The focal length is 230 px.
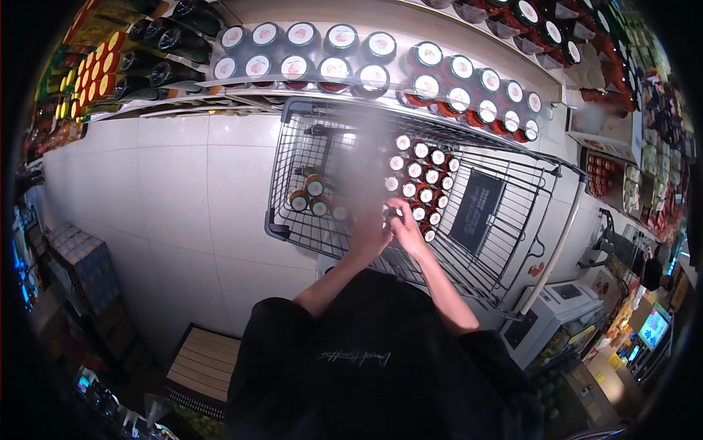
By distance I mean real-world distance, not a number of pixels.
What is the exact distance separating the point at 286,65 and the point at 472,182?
26.97 inches

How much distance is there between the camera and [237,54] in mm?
311

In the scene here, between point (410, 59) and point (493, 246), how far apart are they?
593 mm

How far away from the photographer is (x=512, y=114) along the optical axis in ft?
1.256

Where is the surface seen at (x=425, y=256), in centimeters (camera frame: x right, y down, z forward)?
(13.3, 8.6, 44.2)

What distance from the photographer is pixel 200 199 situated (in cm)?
134.3

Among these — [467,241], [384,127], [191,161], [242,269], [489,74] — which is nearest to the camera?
[489,74]

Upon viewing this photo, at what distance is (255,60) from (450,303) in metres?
0.609

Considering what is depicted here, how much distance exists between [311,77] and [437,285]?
46.2 centimetres

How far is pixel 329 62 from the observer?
1.110 ft

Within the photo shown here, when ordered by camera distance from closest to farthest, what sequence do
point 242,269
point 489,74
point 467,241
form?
1. point 489,74
2. point 467,241
3. point 242,269

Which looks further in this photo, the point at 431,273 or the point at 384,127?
the point at 384,127

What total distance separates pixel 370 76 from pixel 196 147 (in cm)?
146.4

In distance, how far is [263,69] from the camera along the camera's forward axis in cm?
32.8

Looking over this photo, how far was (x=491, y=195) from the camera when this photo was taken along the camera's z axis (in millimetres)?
654

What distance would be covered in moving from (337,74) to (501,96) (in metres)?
0.355

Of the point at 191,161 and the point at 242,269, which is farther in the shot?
the point at 242,269

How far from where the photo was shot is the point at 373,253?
0.457 meters

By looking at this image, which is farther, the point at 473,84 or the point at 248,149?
the point at 248,149

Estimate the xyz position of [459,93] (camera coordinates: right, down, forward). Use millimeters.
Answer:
(198, -241, 372)

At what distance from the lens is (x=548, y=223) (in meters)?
1.488

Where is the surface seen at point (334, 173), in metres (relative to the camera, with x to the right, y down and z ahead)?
(-0.150, -0.244, 1.340)

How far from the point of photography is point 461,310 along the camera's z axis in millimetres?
390
